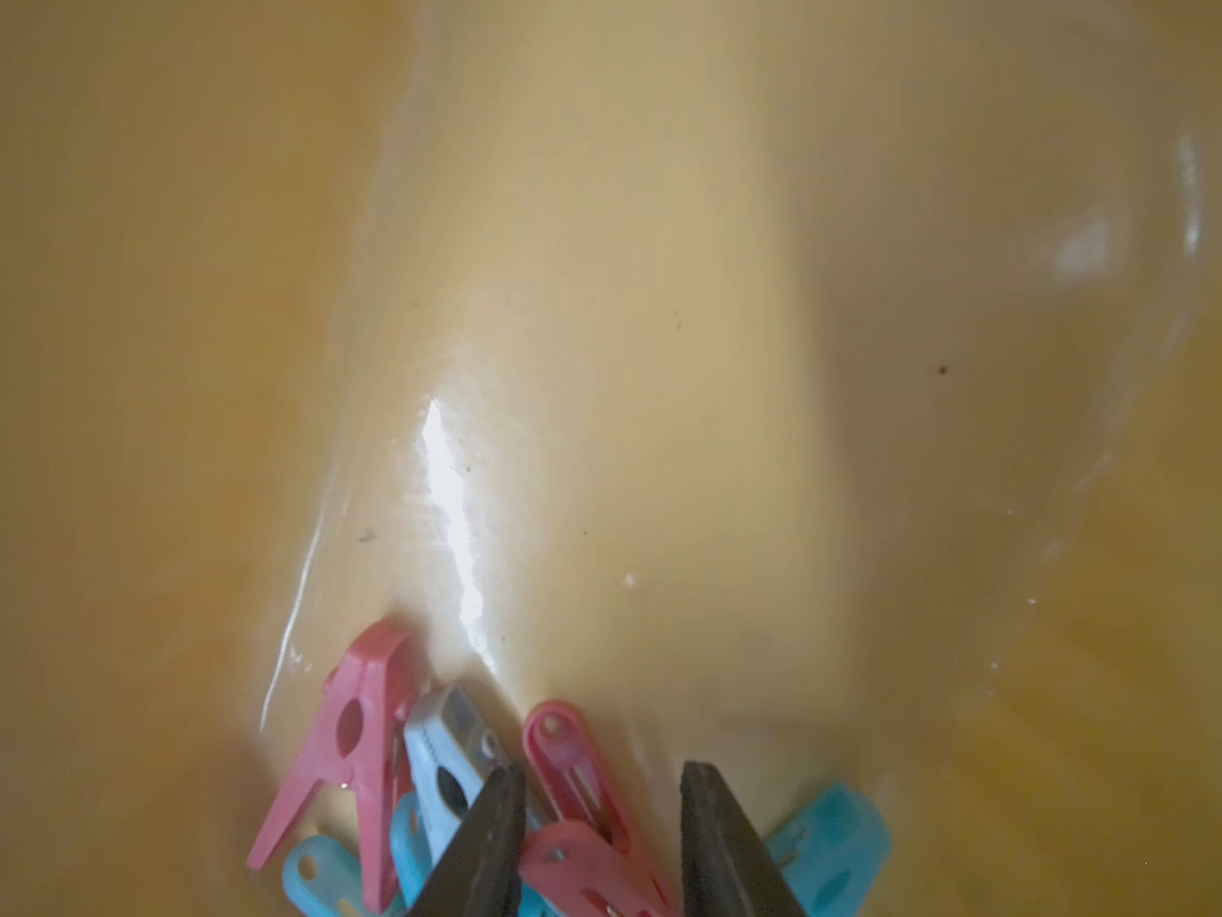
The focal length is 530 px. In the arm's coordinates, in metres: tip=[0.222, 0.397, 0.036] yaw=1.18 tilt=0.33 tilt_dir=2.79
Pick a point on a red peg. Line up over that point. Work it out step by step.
Red peg: pixel (590, 870)
Where the gripper would land: (606, 744)
Error right in the image: about -0.003 m
Error up in the image: about -0.014 m
Image right, in the arm's axes = (cos(yaw), sin(yaw)) = (cos(1.18), sin(1.18)) = (0.381, 0.925)
Image up, in the arm's axes = (-sin(yaw), cos(yaw)) = (-0.925, 0.381)
Move = error right * image right + error up * image up = -0.003 * (0.381, 0.925) + (-0.014) * (-0.925, 0.381) = (0.012, -0.008) m
Goal = tip + move = (0.222, 0.397) + (0.012, -0.008) = (0.234, 0.389) m
Distance to move = sqrt(0.012^2 + (-0.008)^2) = 0.014 m
Lined up before the move (within 0.02 m)? 0.014 < 0.02, so yes
